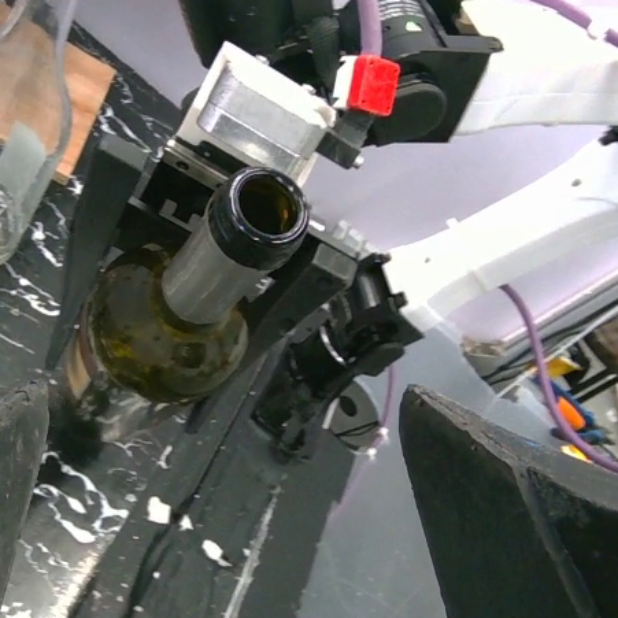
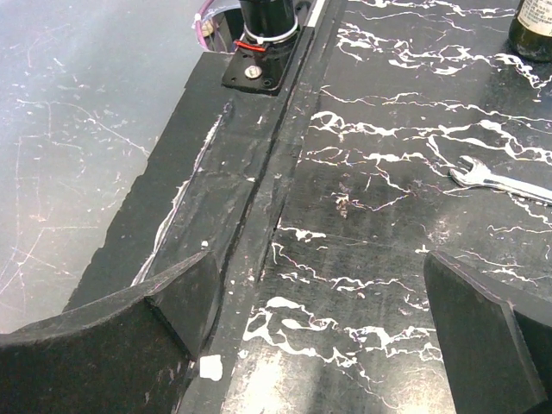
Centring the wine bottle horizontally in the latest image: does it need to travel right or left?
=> Left.
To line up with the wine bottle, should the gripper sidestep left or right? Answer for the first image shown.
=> Left.
